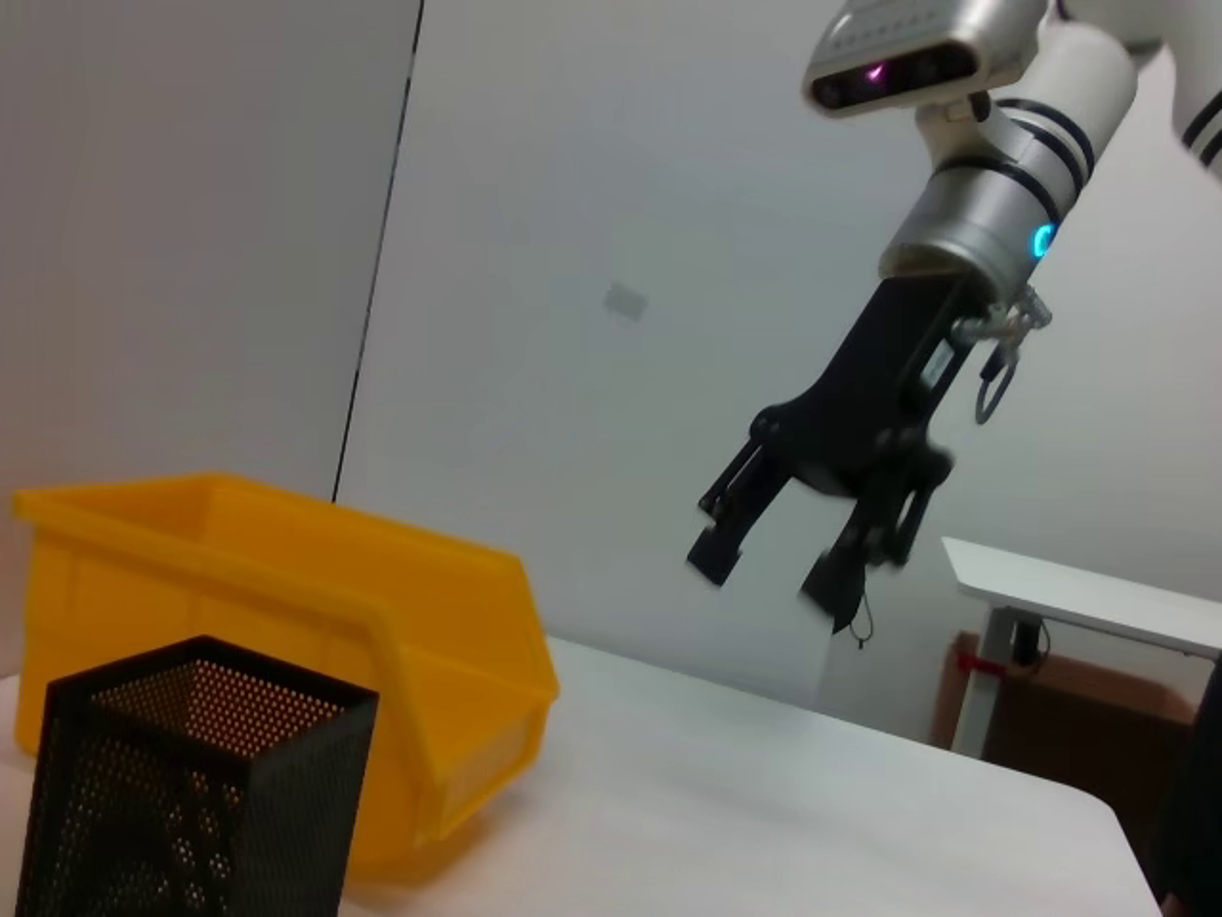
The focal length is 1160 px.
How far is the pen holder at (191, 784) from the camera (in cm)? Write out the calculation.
Actual size ≈ 9.9 cm
Edge pixels: (36, 765), (358, 811)
Size in pixels = √((358 - 36)² + (811 - 765)²) = 325 px
Distance = focal length · actual size / size in pixels = 1160 · 9.9 / 325 = 35.3 cm
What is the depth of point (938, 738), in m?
2.638
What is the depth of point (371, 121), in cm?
82.7
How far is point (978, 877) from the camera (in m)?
0.617
